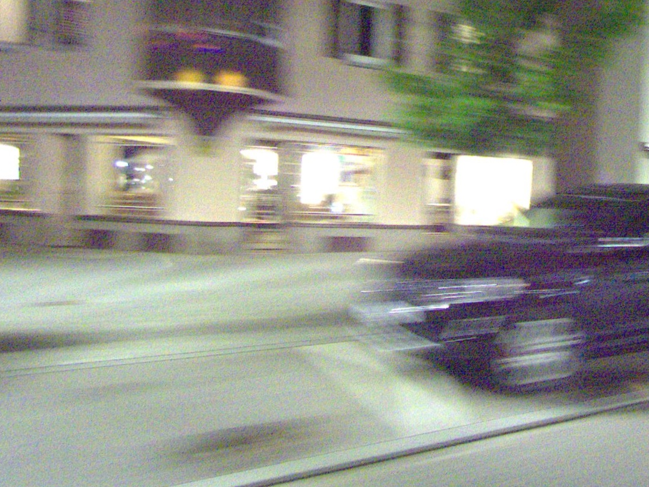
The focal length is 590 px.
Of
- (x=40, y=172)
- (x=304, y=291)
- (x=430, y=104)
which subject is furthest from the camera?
(x=40, y=172)

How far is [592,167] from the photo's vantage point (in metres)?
18.6

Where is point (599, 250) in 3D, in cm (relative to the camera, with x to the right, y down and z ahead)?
(230, 7, 464)

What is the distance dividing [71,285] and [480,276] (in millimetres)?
6037

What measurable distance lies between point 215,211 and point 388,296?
9.33 meters

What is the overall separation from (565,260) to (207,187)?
1002cm

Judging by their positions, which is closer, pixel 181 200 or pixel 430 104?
pixel 430 104

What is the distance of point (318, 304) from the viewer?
7.49 m

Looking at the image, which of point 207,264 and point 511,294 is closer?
point 511,294

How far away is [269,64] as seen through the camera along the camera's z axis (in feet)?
43.1

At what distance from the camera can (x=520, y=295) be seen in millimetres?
4440

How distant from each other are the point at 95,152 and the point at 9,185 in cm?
274

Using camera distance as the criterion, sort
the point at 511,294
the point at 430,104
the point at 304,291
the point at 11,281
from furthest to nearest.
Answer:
the point at 11,281 > the point at 304,291 > the point at 430,104 > the point at 511,294

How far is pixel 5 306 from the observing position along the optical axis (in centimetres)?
710

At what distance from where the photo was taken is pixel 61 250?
12.2m

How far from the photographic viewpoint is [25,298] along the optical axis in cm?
766

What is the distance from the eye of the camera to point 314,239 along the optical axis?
14.1 meters

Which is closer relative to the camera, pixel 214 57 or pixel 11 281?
pixel 11 281

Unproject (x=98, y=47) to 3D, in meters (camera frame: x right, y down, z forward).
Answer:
(-5.10, -4.34, 14.27)

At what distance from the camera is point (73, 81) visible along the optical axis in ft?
47.8

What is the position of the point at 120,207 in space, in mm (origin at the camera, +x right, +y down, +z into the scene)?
(-4555, -817, 14297)

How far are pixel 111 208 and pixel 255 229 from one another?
127 inches

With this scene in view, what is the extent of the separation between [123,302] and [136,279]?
172 cm
